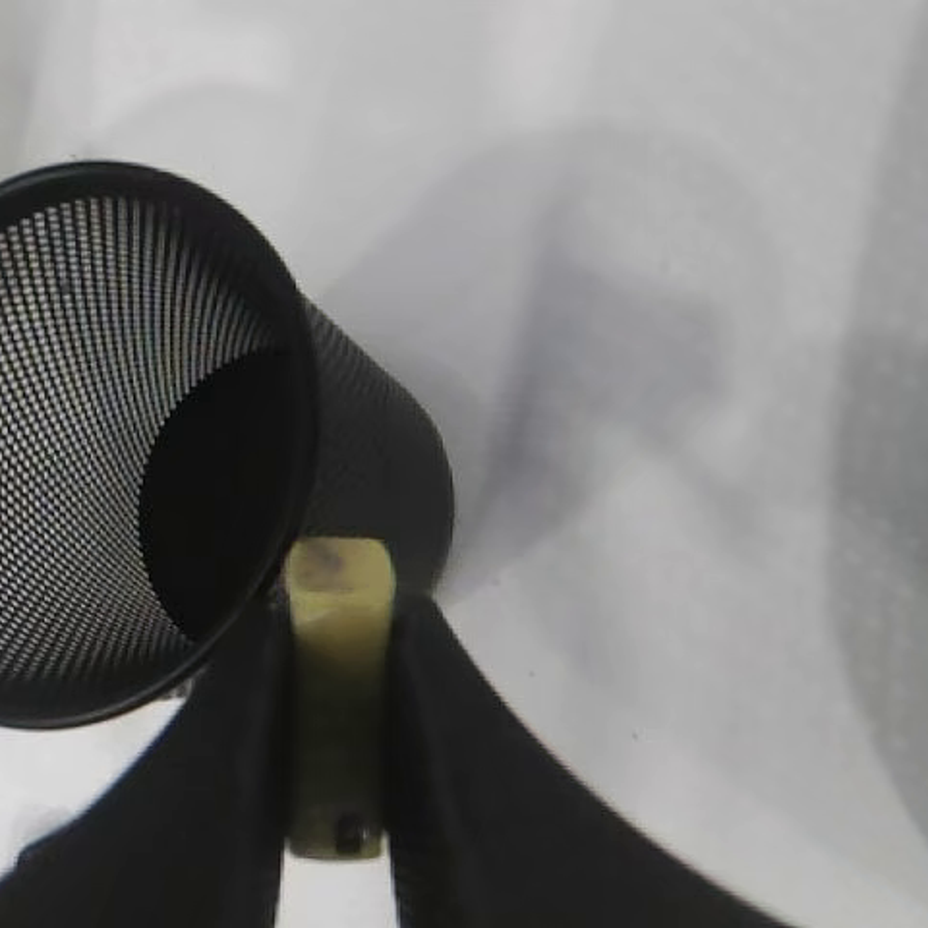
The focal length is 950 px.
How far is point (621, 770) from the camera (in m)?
0.215
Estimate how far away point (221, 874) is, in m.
0.065
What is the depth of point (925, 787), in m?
0.201
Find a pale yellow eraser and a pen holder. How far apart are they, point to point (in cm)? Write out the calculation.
Pale yellow eraser: pixel (339, 718), depth ≈ 10.4 cm
Pen holder: pixel (87, 437), depth ≈ 20.0 cm
Difference in the image plane ≈ 6.1 cm
Depth difference = 20.0 − 10.4 = 9.6 cm
Total distance = √(difference in the image plane² + depth difference²) = √(6.1² + 9.6²) = 11.4 cm
